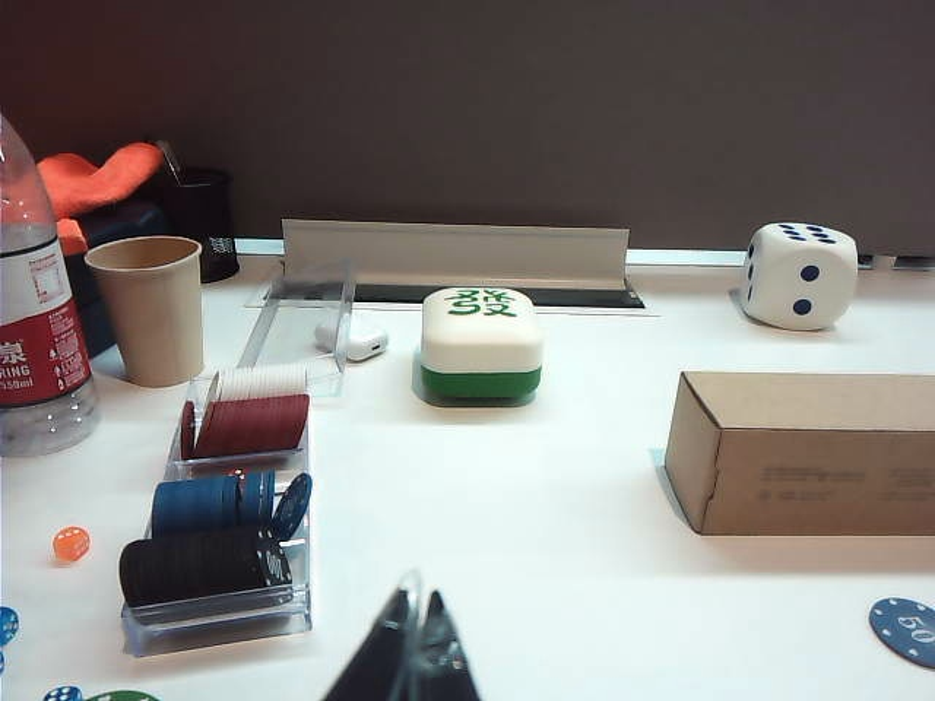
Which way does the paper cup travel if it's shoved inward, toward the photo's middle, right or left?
right

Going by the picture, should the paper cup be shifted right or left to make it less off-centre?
right

